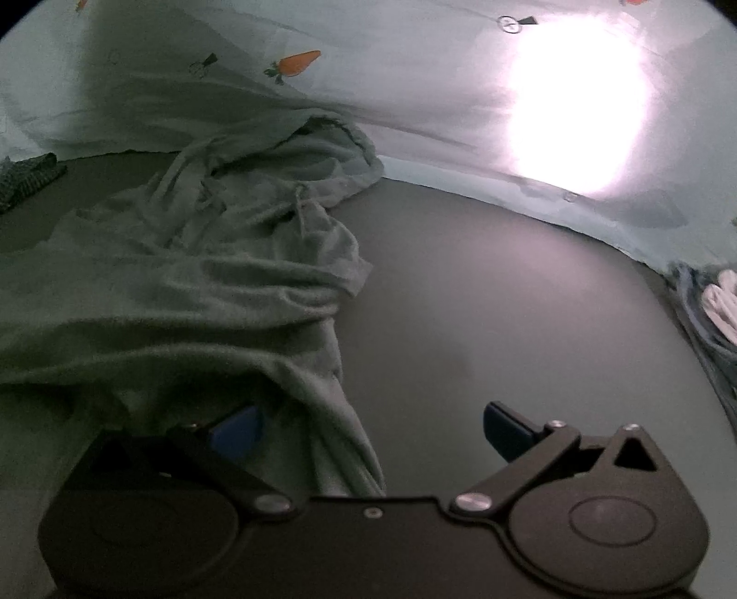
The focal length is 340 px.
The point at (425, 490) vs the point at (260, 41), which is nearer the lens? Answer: point at (425, 490)
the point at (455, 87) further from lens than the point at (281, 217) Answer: yes
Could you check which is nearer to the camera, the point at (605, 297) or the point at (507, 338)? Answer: point at (507, 338)
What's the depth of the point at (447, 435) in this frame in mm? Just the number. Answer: 184
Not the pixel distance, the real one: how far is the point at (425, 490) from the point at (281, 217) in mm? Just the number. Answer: 241
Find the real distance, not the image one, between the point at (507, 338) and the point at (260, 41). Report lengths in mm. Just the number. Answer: 434
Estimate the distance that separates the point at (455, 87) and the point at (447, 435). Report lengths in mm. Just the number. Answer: 375
